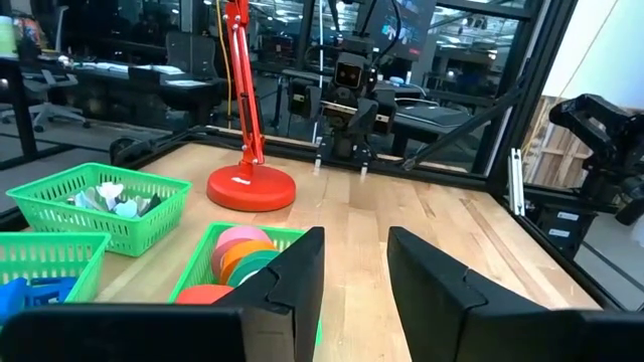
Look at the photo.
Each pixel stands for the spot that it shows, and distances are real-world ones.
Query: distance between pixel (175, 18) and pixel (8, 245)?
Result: 342.4 centimeters.
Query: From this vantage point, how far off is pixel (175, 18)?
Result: 306.4 centimeters.
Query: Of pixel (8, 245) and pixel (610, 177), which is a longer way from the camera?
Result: Pixel (610, 177).
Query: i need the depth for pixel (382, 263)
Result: 42.7 centimeters.
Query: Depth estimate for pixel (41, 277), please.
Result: 29.2 centimeters.
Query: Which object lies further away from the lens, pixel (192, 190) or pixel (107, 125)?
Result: Pixel (107, 125).
